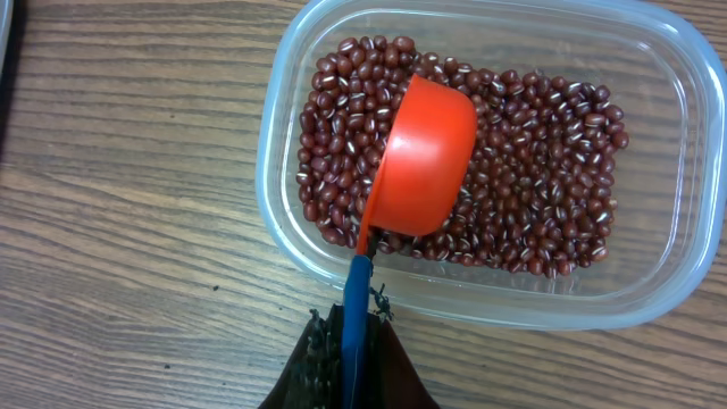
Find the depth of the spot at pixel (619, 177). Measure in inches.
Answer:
7.7
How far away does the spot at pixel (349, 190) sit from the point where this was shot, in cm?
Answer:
16.2
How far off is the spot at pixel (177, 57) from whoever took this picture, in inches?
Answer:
8.4
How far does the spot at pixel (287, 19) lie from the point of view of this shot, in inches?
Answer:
8.3
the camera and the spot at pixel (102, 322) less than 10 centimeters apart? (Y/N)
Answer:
N
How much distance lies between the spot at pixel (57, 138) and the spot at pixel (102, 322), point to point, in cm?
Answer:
11.1
